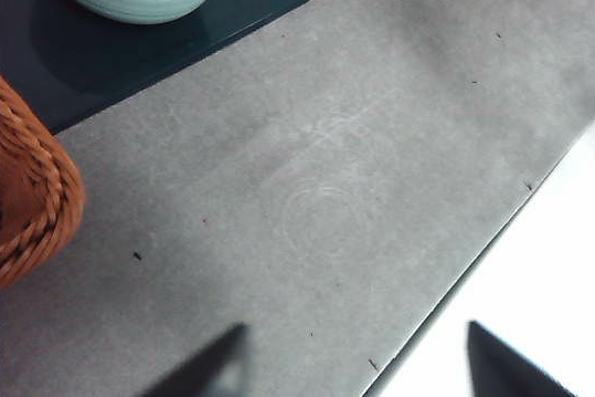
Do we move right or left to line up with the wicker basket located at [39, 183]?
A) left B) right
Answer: A
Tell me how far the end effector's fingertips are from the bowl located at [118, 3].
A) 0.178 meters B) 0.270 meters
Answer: B
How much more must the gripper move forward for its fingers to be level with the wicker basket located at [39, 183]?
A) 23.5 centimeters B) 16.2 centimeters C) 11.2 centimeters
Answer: C
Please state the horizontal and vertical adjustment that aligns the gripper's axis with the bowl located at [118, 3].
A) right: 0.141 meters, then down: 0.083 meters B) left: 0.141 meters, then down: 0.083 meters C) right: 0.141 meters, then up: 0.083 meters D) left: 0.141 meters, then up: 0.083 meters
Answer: D
